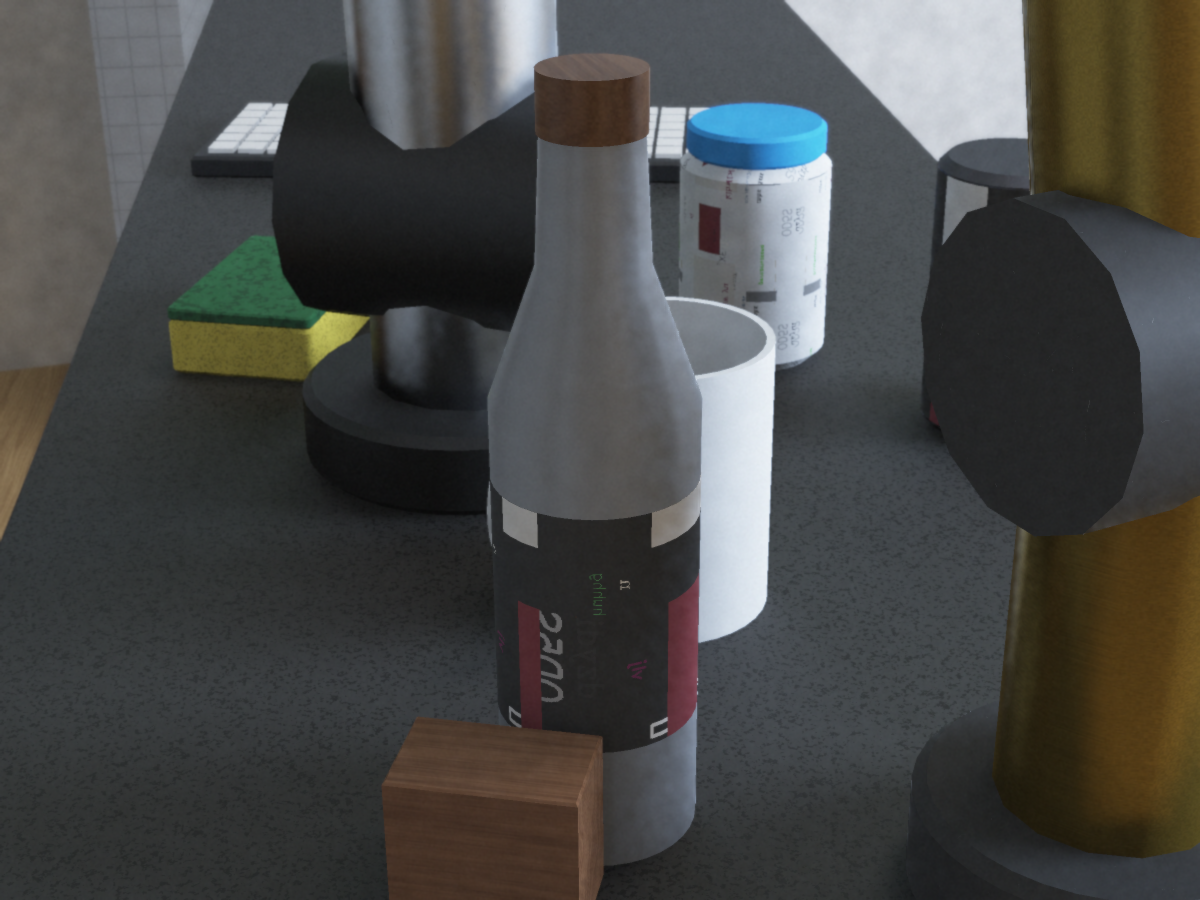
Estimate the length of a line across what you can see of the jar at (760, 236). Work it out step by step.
Actual size ≈ 6.9 cm
Opposite edges: (680, 235), (827, 237)
Apparent size = √((827 - 680)² + (237 - 235)²) = 147 px
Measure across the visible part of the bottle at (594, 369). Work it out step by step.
Actual size ≈ 19.0 cm
Opposite edges: (594, 53), (594, 734)
Apparent size = 734 - 53 = 681 px
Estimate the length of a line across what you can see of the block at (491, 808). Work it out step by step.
Actual size ≈ 6.2 cm
Opposite edges: (383, 808), (602, 808)
Apparent size = 602 - 383 = 219 px
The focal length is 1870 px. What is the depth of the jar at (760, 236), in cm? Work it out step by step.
Distance from the camera = focal length × actual size / apparent size = 1870 × 6.9 / 147 = 87.8 cm
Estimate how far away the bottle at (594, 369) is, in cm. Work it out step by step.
Distance from the camera = focal length × actual size / apparent size = 1870 × 19.0 / 681 = 52.2 cm
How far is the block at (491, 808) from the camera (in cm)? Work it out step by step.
Distance from the camera = focal length × actual size / apparent size = 1870 × 6.2 / 219 = 52.9 cm
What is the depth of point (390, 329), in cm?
76.5
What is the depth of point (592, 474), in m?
0.498
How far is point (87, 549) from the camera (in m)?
0.735
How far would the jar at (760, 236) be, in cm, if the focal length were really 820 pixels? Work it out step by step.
Distance from the camera = focal length × actual size / apparent size = 820 × 6.9 / 147 = 38.5 cm
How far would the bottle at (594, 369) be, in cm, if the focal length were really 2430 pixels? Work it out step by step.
Distance from the camera = focal length × actual size / apparent size = 2430 × 19.0 / 681 = 67.8 cm
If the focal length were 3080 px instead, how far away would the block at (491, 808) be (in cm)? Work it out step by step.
Distance from the camera = focal length × actual size / apparent size = 3080 × 6.2 / 219 = 87.2 cm
